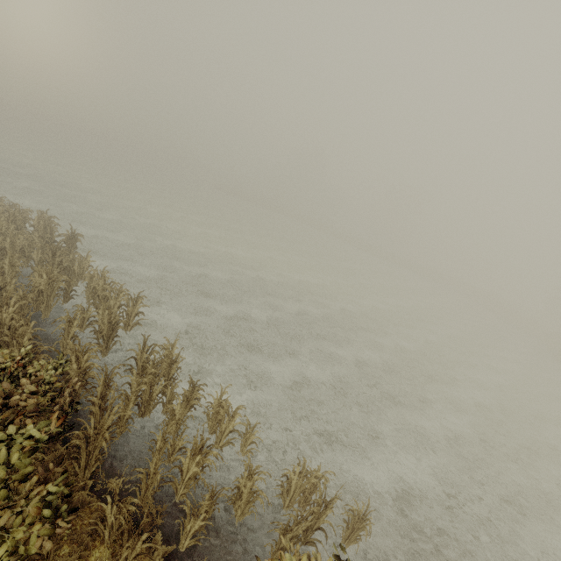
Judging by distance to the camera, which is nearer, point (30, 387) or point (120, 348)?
point (30, 387)

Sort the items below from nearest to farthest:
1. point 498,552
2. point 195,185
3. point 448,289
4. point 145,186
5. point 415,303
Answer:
1. point 498,552
2. point 415,303
3. point 145,186
4. point 448,289
5. point 195,185

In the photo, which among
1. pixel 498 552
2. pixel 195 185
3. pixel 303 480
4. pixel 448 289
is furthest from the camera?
pixel 195 185

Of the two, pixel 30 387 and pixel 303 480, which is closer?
pixel 30 387

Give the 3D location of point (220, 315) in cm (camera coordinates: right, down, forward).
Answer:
(-319, 184, 1492)

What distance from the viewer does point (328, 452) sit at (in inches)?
367

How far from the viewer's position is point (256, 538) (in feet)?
21.0

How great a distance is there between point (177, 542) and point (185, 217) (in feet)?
102

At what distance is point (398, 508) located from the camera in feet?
27.5

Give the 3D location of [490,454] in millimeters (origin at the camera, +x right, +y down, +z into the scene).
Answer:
(9198, 7623, 12289)

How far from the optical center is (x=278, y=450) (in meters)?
8.76

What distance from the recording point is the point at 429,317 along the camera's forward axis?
1173 inches

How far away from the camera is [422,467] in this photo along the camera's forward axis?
10180mm

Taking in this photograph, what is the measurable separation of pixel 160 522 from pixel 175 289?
11633 mm

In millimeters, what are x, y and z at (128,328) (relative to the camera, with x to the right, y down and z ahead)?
(-5960, 1872, 10992)

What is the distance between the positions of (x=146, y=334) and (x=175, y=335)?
1148mm

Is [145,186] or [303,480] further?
[145,186]

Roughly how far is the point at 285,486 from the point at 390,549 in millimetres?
3019

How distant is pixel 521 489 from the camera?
1099 centimetres
